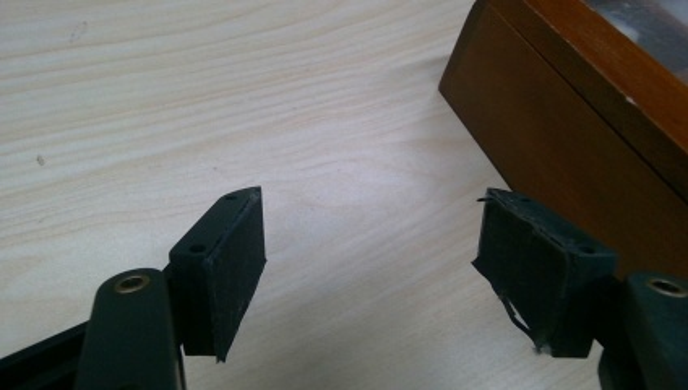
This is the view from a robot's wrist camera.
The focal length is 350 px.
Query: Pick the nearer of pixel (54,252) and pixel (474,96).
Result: pixel (54,252)
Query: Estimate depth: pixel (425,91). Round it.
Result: 0.18 m
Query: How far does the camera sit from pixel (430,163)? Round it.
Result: 0.16 m
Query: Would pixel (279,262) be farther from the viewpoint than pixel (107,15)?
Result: nope
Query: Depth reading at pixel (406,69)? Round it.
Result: 0.19 m
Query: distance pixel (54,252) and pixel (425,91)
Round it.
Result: 0.17 m
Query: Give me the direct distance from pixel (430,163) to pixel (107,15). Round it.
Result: 0.19 m
